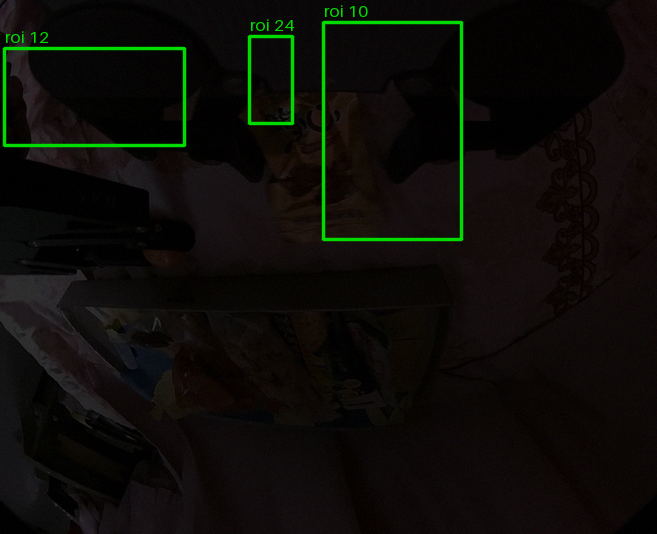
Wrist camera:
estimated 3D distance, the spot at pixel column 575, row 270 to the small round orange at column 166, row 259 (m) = 0.30
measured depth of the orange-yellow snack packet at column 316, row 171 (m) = 0.15
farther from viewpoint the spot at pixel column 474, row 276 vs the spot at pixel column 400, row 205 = spot at pixel column 474, row 276
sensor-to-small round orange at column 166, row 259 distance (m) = 0.19
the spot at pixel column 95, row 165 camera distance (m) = 0.16
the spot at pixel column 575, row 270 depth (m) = 0.18
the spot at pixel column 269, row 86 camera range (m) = 0.06
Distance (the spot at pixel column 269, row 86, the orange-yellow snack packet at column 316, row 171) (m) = 0.09
